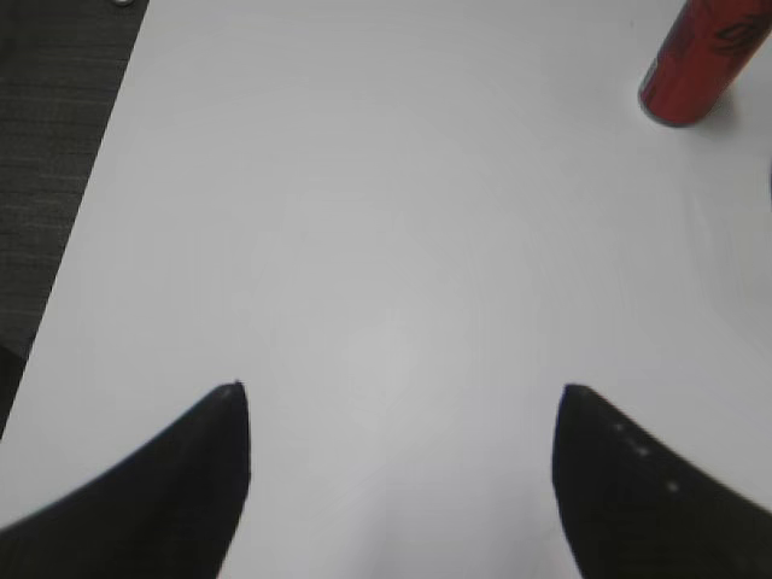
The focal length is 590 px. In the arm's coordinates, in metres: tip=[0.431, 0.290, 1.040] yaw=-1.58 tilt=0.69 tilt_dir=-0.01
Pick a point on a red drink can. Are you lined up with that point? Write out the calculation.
Red drink can: pixel (714, 36)
Spot straight below the gripper: (389, 462)
Error right in the image ≈ 0.205 m
Error up in the image ≈ 0.263 m
Image right, in the arm's axes = (cos(yaw), sin(yaw)) = (cos(-1.58), sin(-1.58)) = (-0.009, -1.000)
Image up, in the arm's axes = (-sin(yaw), cos(yaw)) = (1.000, -0.009)
Move = error right · image right + error up · image up = 0.205 · (-0.009, -1.000) + 0.263 · (1.000, -0.009) = (0.261, -0.207) m
Goal = tip + move = (0.431, 0.290) + (0.261, -0.207) = (0.692, 0.083) m
Length of the move = √(0.261² + (-0.207)²) = 0.333 m
Lined up (within 0.02 m)? 0.333 ≥ 0.02, so no
